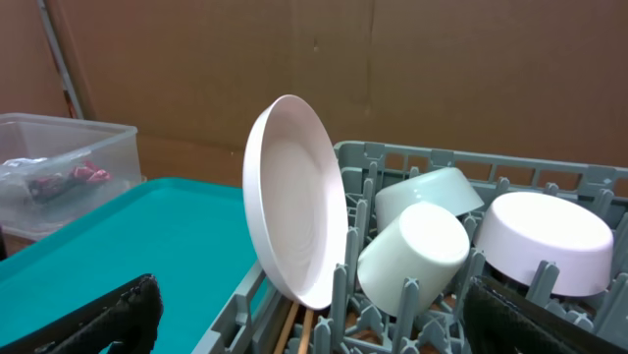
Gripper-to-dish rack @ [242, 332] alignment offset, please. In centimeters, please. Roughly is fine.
Left 4 cm and down 11 cm
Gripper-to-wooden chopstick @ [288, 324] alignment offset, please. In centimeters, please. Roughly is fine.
Left 2 cm and down 15 cm
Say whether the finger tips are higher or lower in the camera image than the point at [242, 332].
Higher
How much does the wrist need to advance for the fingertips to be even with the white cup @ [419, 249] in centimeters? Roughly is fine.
About 12 cm
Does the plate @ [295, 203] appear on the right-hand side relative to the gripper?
No
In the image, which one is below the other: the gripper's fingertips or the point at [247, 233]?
The gripper's fingertips
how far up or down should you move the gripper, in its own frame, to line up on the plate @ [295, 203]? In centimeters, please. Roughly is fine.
Down 8 cm
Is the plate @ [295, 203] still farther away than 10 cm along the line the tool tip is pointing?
Yes
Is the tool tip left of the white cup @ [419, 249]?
Yes
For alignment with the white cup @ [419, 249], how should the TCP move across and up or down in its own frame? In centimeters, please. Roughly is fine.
Right 8 cm and down 7 cm
